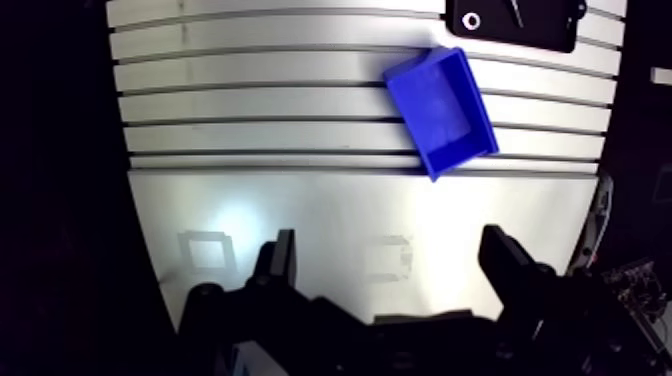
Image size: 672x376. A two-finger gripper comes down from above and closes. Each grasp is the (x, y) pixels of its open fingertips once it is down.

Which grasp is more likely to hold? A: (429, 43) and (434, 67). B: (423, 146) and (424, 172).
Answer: A

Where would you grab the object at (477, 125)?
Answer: [[455, 111], [489, 88]]

